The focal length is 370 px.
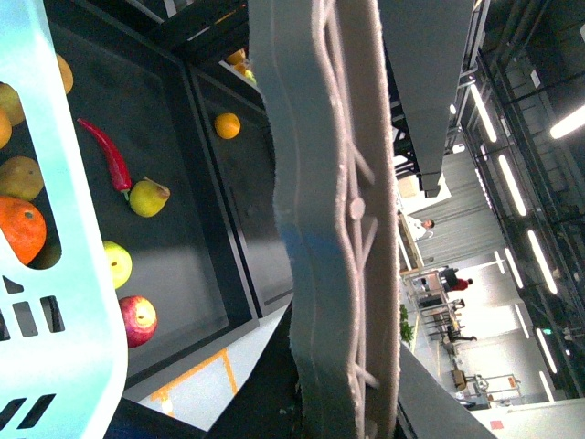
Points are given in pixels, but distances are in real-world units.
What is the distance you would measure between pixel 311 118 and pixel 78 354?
0.216 meters

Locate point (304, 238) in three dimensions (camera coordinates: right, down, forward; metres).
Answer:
(0.002, 0.003, 0.066)

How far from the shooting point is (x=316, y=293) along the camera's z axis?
66 mm

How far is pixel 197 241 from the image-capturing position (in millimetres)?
882

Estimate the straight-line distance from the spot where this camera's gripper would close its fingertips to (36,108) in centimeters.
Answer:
18.5

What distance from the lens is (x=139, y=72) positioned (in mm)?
884

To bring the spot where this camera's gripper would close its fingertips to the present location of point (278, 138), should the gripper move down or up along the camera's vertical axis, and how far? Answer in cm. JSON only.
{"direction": "up", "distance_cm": 3.7}

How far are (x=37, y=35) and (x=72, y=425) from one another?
19.6 centimetres

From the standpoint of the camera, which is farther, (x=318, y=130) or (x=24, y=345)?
(x=24, y=345)

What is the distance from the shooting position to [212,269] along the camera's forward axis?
89.7cm

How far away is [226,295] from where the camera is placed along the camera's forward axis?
89.8 centimetres

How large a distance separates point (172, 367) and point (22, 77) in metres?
0.562

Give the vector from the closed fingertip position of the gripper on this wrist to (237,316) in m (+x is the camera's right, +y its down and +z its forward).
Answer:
(-0.142, 0.209, 0.790)

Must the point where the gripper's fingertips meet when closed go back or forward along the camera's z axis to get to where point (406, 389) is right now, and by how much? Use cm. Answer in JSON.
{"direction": "back", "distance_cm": 3.3}

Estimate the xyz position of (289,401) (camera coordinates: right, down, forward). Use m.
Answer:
(0.000, 0.031, 0.063)

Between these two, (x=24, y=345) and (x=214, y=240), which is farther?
(x=214, y=240)

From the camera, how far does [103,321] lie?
0.206 meters

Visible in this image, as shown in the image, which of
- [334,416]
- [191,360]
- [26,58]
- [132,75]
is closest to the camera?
[334,416]

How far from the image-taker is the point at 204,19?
34.56 inches

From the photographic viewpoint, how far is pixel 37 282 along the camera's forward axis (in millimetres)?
211

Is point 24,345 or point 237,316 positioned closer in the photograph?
point 24,345

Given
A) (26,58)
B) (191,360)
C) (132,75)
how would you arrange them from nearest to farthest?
(26,58), (191,360), (132,75)

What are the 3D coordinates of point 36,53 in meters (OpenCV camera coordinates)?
(-0.128, -0.085, 0.182)

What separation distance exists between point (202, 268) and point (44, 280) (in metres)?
0.663

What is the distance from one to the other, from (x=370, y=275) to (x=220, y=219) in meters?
0.862

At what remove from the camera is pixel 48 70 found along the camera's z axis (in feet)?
0.604

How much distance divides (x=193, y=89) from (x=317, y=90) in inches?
40.21
